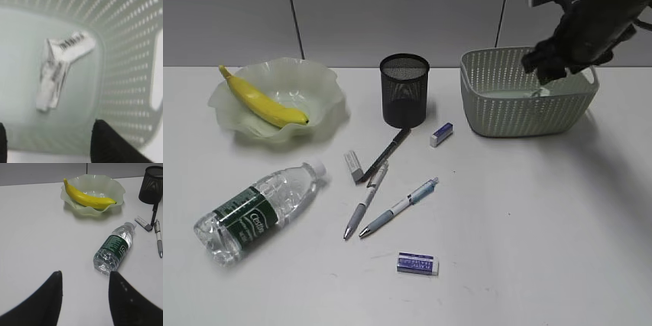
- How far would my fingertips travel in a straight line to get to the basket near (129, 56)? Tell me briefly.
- Close to 13.1 centimetres.
